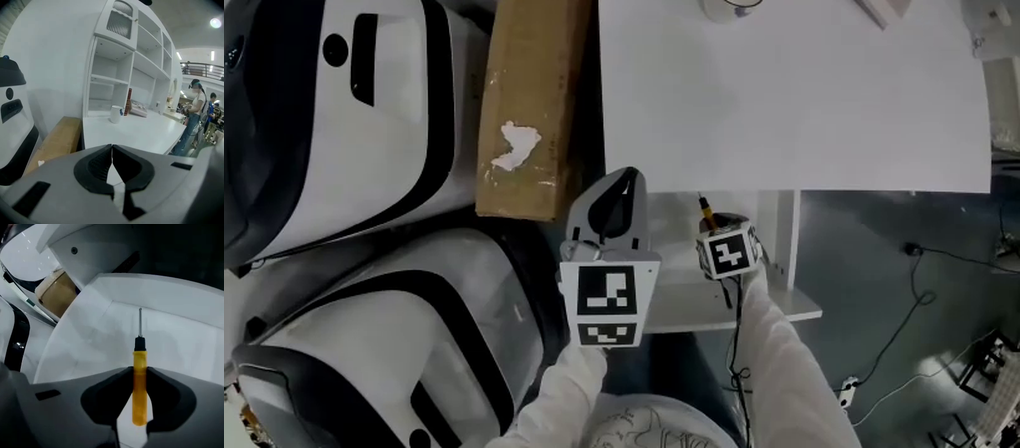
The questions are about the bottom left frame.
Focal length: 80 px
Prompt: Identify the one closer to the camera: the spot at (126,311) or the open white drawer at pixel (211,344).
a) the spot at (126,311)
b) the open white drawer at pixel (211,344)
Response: b

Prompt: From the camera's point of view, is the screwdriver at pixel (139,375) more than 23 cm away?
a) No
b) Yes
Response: a

